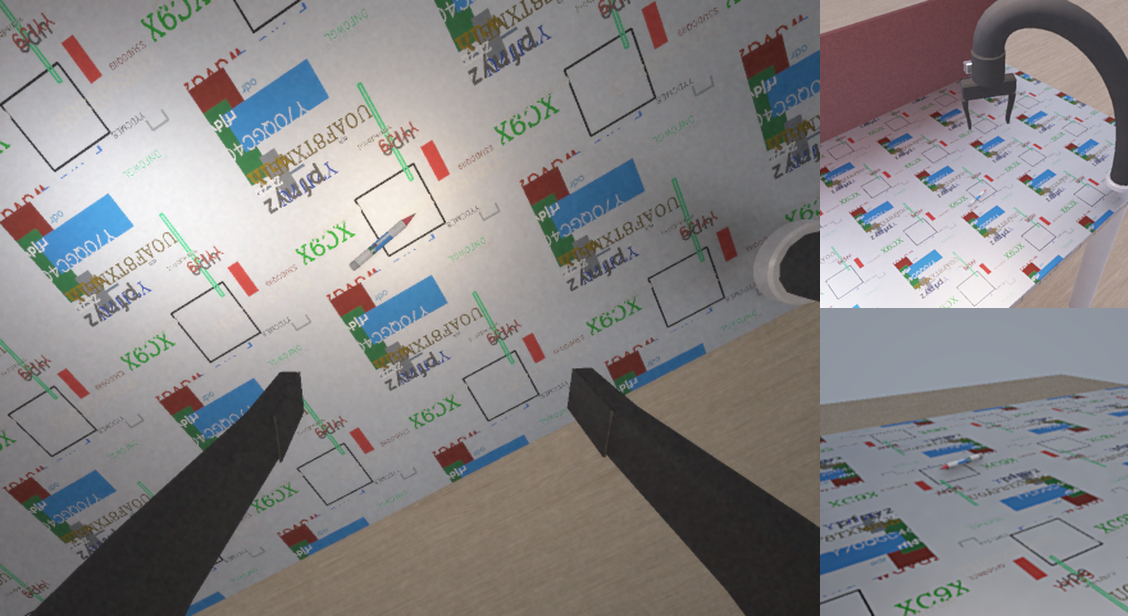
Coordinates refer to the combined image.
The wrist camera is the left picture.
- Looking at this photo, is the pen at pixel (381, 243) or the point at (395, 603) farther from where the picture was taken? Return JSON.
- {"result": "point at (395, 603)"}
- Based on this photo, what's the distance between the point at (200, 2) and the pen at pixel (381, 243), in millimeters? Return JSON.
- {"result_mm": 256}
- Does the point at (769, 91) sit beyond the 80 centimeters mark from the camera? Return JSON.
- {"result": false}
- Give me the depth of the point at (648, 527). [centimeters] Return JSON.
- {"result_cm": 151.5}
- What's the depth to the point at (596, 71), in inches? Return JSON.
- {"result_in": 14.2}
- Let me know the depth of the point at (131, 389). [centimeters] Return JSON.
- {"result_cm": 43.3}
